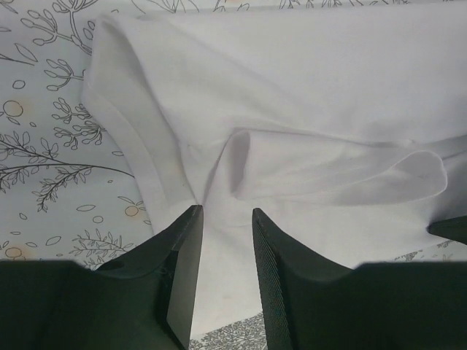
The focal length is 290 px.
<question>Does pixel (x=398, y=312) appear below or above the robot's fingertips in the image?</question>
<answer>below</answer>
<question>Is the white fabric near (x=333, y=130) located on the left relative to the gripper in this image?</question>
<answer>no</answer>
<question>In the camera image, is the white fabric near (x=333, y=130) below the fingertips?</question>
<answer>no</answer>
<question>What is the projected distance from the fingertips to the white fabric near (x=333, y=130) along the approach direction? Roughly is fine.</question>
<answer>9 cm</answer>
